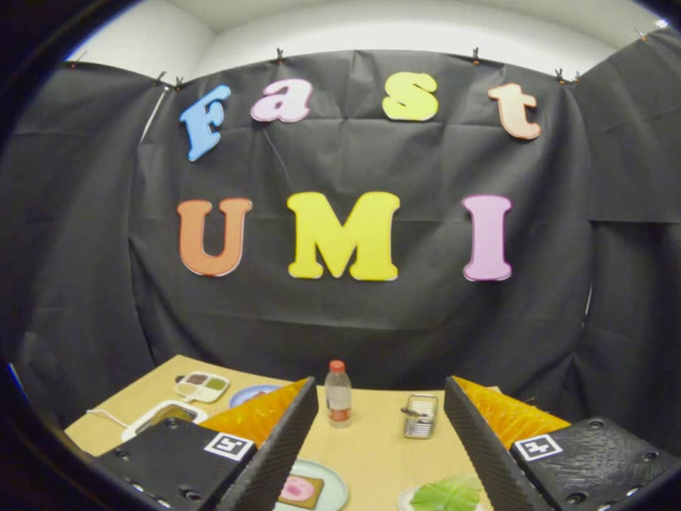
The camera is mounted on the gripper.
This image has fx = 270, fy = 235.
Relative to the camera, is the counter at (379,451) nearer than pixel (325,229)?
yes
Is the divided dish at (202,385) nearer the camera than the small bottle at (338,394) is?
no
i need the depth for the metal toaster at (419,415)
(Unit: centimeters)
Estimated at 50.0 cm.
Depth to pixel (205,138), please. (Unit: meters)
0.889 m or so.
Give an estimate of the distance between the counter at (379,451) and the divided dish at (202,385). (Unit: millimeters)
It's about 549 mm.
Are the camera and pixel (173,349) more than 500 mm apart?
yes
